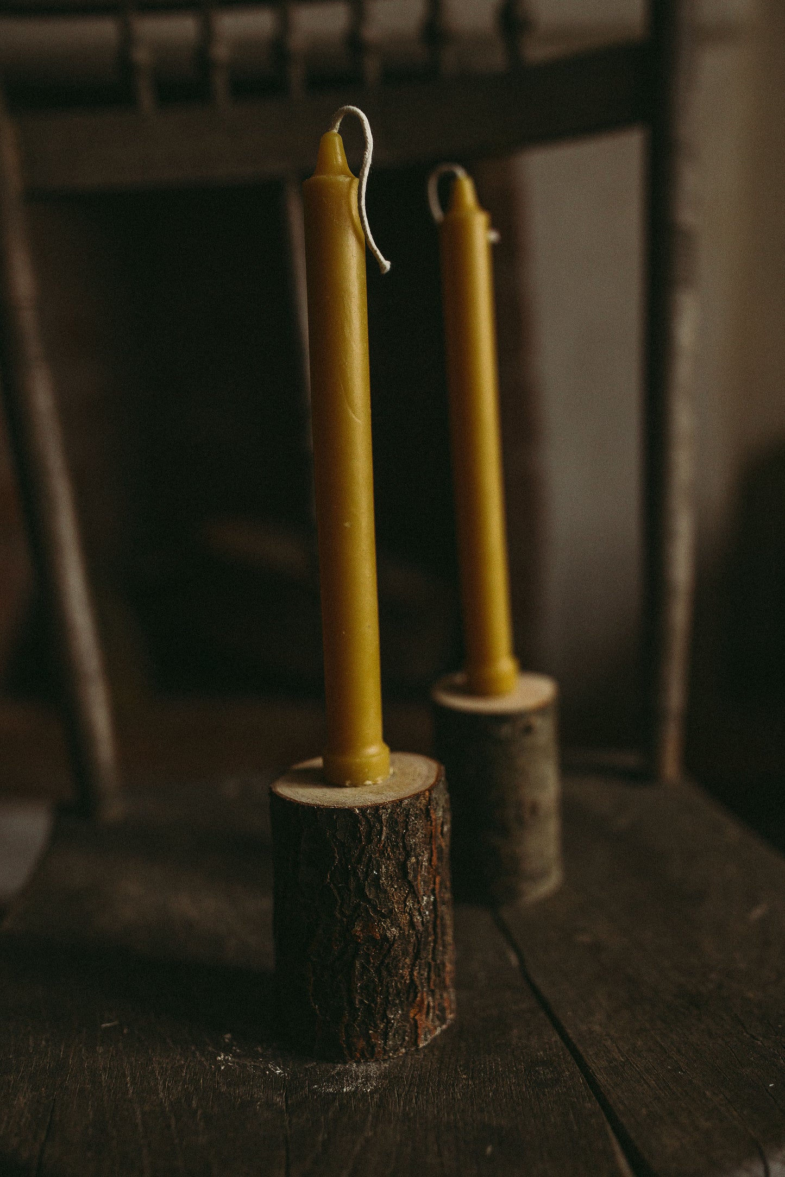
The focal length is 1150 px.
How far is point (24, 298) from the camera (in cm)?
56.2
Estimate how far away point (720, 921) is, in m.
0.431
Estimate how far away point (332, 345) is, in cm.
33.9
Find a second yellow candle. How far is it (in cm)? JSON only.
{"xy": [478, 443], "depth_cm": 44.6}
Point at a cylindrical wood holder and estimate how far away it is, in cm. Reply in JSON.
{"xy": [364, 910], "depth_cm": 34.8}
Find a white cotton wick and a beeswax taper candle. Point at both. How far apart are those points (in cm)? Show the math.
White cotton wick: pixel (363, 179), depth: about 33.9 cm
Beeswax taper candle: pixel (345, 470), depth: about 34.6 cm
Difference across the image: about 8.5 cm
Depth difference = 34.6 - 33.9 = 0.7 cm
Total distance = sqrt(difference across the image^2 + depth difference^2) = sqrt(8.5^2 + 0.7^2) = 8.5 cm
